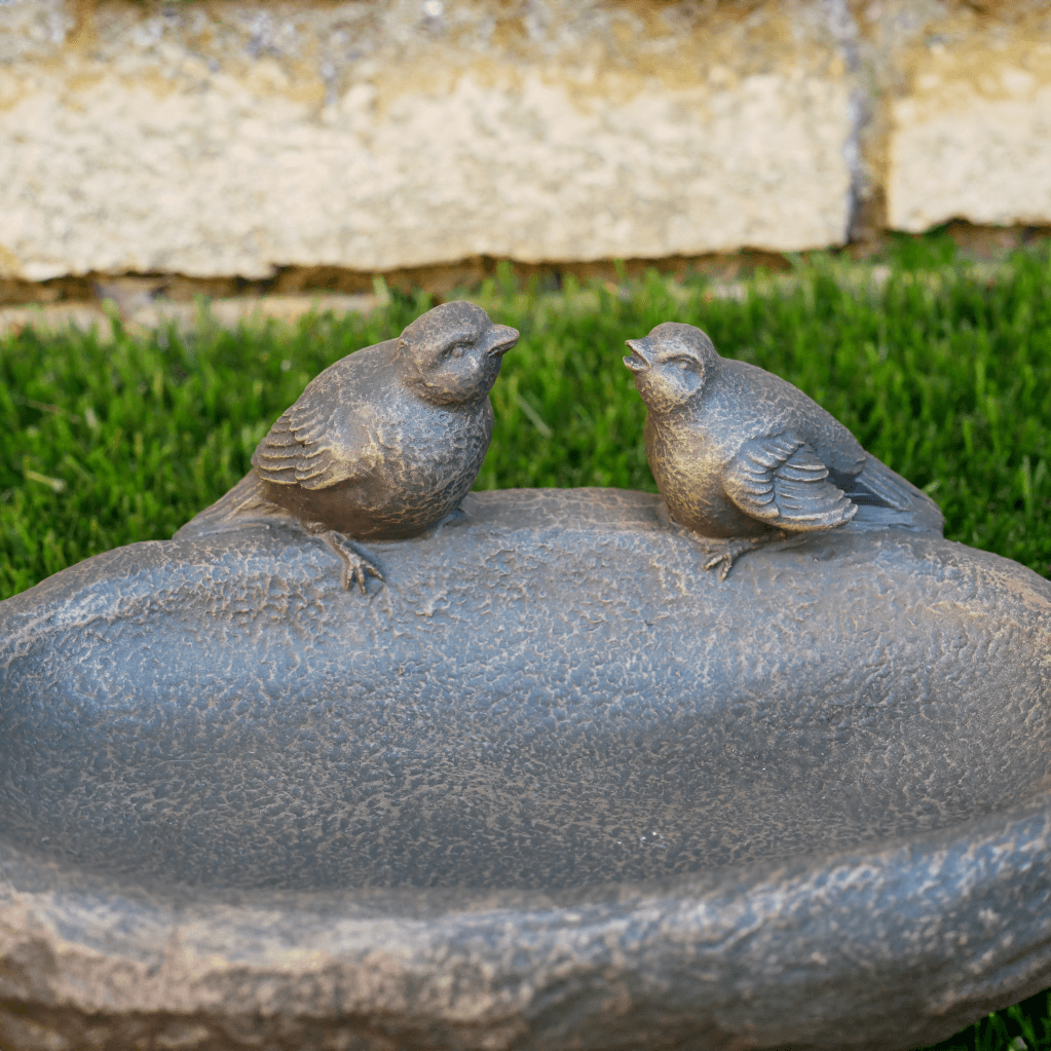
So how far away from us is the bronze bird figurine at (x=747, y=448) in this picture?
54.0cm
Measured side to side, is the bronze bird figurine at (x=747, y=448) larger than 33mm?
yes
